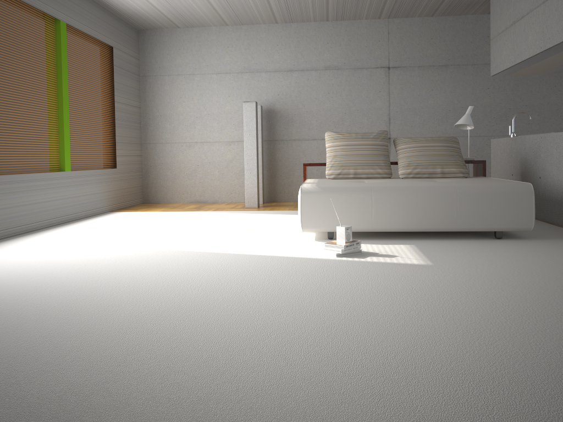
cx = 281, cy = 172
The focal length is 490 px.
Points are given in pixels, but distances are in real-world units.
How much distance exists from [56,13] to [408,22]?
5.49 metres

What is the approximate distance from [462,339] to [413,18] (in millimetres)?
7211

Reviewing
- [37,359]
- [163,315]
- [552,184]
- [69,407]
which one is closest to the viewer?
[69,407]

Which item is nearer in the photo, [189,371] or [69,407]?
[69,407]

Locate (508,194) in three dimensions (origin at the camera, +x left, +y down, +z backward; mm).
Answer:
(-2060, 201, -4414)

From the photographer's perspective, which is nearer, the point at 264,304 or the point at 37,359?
the point at 37,359

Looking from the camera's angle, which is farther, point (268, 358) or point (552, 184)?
point (552, 184)

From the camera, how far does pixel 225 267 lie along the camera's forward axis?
3.55 metres

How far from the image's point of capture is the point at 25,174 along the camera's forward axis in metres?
5.43

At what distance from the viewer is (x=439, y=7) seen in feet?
25.5

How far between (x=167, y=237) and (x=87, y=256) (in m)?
1.03

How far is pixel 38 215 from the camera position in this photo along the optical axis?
5.66 meters

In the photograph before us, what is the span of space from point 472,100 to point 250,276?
636 centimetres

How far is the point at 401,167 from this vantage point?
18.7 ft

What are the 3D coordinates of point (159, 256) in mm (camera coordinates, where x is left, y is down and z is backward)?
(1005, 697, -3993)

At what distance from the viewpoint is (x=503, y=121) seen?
8232 mm

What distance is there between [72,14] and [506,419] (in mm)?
6759

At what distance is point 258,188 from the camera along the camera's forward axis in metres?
7.84

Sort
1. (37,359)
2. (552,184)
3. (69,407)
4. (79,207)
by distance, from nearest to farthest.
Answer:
(69,407)
(37,359)
(552,184)
(79,207)

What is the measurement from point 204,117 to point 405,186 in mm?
5017

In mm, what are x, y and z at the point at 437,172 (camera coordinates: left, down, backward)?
(-1802, 1, -5600)

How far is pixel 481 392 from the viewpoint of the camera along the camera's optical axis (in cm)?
163

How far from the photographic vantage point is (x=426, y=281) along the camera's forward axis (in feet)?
10.1
